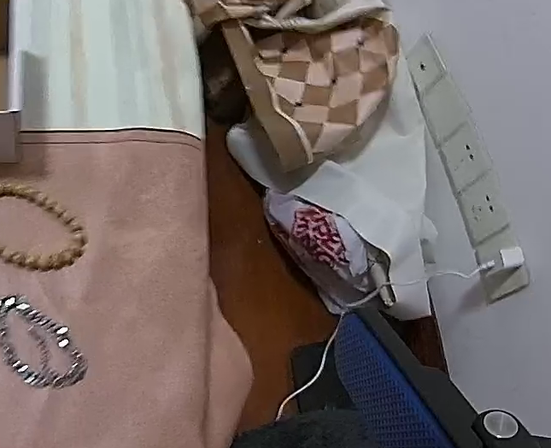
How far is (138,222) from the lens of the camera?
38.0cm

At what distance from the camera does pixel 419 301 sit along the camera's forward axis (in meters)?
0.792

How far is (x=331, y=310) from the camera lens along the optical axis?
894 mm

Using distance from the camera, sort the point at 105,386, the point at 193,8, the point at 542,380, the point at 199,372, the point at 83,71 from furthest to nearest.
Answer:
the point at 193,8
the point at 542,380
the point at 83,71
the point at 199,372
the point at 105,386

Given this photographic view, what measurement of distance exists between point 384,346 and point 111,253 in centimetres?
29.3

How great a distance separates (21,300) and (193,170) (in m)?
0.171

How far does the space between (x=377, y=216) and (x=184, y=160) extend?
415mm

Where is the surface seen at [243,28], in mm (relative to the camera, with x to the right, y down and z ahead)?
(-41, -305, 793)

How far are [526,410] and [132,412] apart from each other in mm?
634

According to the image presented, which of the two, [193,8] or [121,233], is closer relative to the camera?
[121,233]

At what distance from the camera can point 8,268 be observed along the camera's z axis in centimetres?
32.8

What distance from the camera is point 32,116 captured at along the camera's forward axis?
378mm

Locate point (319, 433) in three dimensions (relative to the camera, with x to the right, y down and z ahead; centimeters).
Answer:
(3.9, 14.8, 35.8)

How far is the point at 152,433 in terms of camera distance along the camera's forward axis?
0.327m

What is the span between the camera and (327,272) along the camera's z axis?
32.03 inches

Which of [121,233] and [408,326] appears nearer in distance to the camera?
[121,233]

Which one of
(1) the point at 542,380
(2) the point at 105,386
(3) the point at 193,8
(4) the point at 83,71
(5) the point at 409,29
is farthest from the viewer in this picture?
(5) the point at 409,29

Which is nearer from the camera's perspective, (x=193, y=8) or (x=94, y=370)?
(x=94, y=370)

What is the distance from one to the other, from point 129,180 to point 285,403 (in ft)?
1.795

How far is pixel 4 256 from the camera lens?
1.070 ft

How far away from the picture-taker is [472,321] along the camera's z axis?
81.3cm

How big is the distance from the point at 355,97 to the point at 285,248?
261 mm

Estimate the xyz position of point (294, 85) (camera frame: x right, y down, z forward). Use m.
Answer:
(0.035, -0.217, 0.822)
